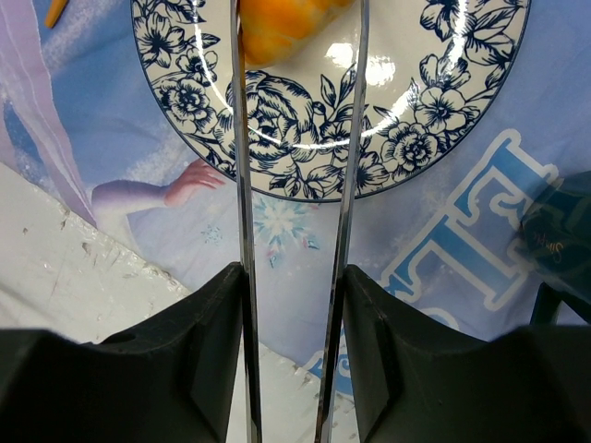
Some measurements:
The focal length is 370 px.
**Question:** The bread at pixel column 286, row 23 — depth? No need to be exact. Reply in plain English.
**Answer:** Looking through the camera, the bread at pixel column 286, row 23 is about 0.18 meters away.

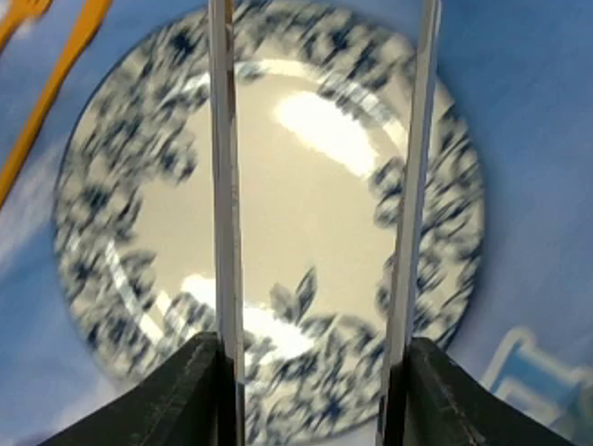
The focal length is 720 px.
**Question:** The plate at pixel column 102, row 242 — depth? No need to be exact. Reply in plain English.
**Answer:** Looking through the camera, the plate at pixel column 102, row 242 is about 0.37 meters away.

